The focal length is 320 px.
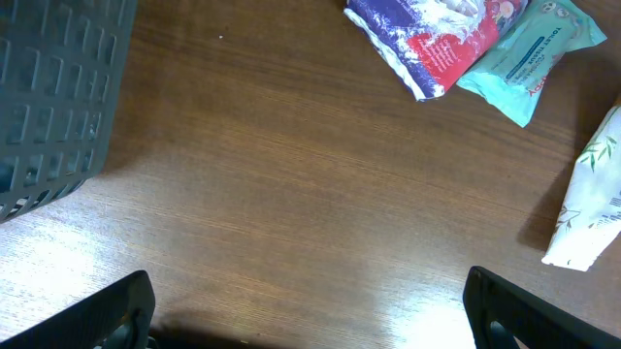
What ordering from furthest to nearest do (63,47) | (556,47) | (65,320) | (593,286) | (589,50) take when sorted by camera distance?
(593,286), (589,50), (556,47), (63,47), (65,320)

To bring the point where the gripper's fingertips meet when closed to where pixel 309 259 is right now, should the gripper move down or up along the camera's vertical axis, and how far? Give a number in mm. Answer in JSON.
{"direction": "down", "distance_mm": 65}

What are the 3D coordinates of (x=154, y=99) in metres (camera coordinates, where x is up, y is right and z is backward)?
(0.083, -0.172, -0.344)

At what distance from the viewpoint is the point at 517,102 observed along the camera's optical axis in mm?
323

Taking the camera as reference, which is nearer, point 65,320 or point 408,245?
point 65,320

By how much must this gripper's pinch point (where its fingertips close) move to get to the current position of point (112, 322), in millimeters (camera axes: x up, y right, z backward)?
(-2, -47, 20)

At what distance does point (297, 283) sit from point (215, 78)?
252mm

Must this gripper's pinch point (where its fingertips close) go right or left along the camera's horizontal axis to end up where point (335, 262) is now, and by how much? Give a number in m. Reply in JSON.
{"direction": "right", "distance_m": 0.029}

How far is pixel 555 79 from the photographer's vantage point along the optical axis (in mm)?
354

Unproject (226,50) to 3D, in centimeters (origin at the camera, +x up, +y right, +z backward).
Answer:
(13.5, -9.2, -34.0)

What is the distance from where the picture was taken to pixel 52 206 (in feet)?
1.157

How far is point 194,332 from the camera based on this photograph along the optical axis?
37.4 centimetres

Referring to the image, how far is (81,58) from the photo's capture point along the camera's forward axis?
0.255m

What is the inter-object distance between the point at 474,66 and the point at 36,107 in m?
0.388

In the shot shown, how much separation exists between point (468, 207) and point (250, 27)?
0.320 meters

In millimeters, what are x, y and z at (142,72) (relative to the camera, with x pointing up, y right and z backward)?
(112, -184, -340)

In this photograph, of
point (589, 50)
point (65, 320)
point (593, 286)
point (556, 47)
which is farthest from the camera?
point (593, 286)

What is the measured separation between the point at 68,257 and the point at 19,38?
26.6 cm

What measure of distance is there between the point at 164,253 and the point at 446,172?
0.339m

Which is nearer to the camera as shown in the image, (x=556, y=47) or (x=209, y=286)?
(x=556, y=47)

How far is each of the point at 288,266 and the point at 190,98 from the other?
22.0cm

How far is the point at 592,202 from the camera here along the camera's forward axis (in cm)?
35.0

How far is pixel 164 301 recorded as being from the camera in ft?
1.209

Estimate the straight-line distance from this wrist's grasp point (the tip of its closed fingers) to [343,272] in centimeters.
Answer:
29.1

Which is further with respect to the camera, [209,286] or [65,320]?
[209,286]

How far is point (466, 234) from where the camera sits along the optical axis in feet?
1.219

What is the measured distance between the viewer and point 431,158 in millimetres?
360
